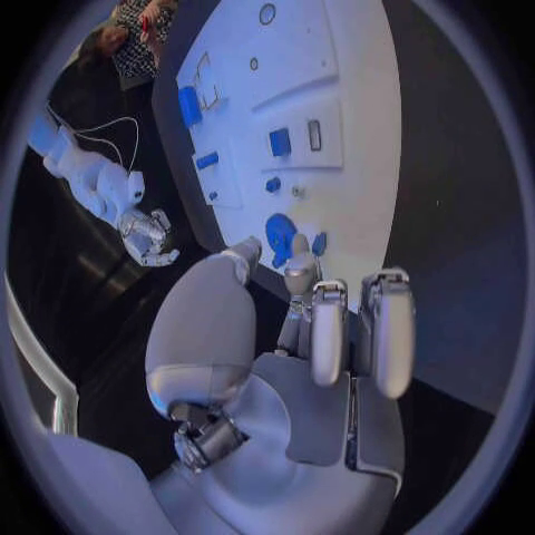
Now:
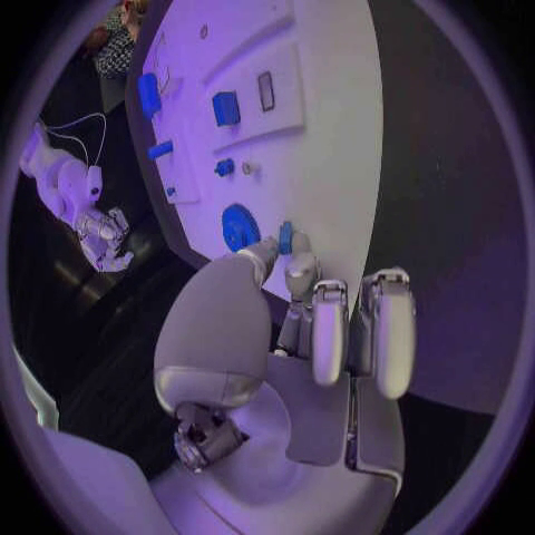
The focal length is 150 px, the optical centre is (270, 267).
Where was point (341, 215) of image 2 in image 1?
[366, 233]
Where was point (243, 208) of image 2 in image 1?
[287, 219]
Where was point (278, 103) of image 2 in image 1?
[323, 146]
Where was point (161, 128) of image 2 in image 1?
[200, 138]
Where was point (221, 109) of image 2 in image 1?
[276, 143]
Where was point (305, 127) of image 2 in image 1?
[343, 168]
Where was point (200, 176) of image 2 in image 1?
[245, 187]
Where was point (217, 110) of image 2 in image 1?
[273, 143]
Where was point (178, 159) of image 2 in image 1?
[223, 170]
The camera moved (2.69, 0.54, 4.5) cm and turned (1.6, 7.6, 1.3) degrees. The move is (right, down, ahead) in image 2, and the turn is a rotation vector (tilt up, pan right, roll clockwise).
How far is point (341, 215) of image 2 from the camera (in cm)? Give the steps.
Same point in image 1: (366, 233)
Lens distortion: too large to triangulate
Depth by eye ≈ 10.8 cm
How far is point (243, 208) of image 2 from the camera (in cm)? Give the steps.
Same point in image 1: (287, 219)
Lens distortion: too large to triangulate
Depth by eye ≈ 16.8 cm
